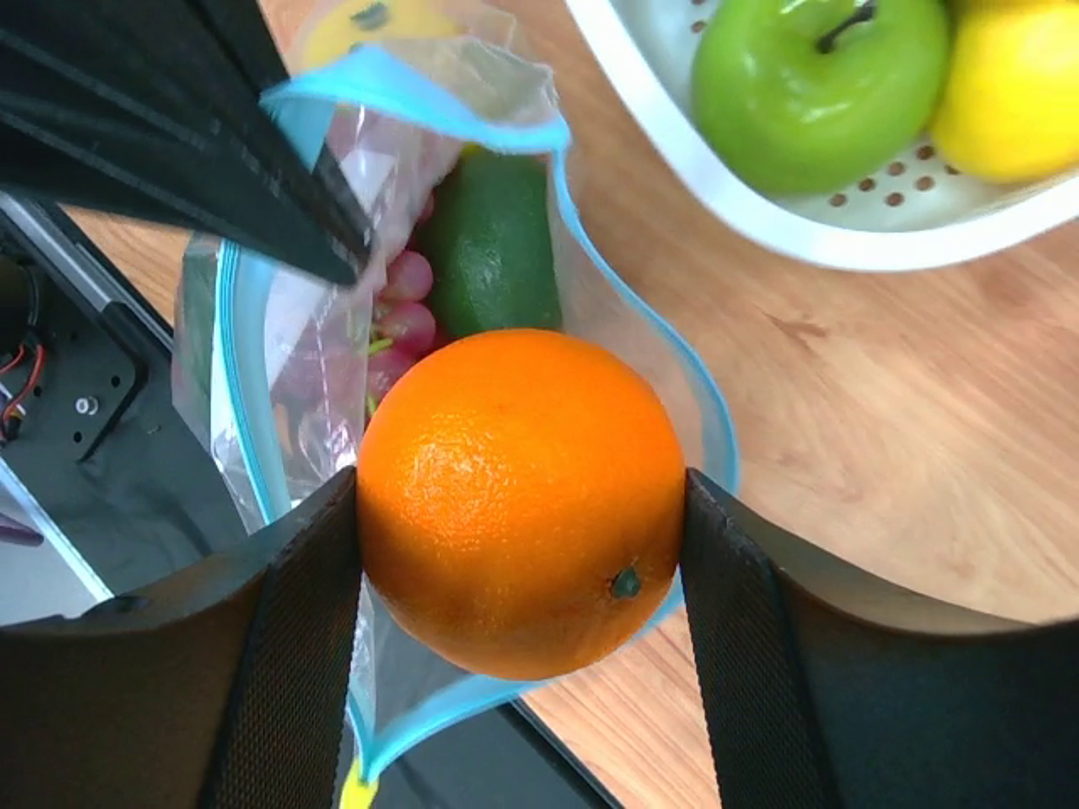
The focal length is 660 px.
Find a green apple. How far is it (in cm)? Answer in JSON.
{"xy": [811, 91], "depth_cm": 20.2}
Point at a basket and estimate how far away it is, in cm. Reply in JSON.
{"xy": [916, 214], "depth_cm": 25.2}
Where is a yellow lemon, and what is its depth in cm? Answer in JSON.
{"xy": [1005, 122], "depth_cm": 19.7}
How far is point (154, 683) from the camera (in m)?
0.06
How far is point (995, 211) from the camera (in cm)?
17.7
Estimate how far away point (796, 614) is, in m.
0.08
